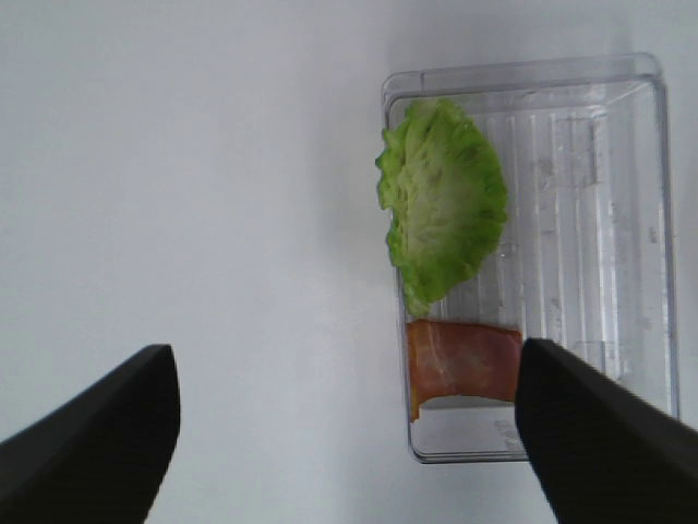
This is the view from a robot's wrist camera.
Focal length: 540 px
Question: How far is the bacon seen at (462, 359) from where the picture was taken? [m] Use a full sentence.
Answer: From the lens, the bacon seen at (462, 359) is about 0.314 m away.

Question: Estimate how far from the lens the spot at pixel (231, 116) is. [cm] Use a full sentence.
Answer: The distance between the lens and the spot at pixel (231, 116) is 32.1 cm.

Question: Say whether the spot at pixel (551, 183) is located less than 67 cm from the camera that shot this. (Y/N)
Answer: Y.

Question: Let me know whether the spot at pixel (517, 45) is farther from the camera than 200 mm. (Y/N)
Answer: Y.

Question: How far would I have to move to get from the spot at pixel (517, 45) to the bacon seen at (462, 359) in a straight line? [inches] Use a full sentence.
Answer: In the real scene, the spot at pixel (517, 45) and the bacon seen at (462, 359) are separated by 7.2 in, point to point.

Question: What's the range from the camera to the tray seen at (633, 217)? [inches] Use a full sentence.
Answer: From the viewpoint of this photo, the tray seen at (633, 217) is 12.2 in away.

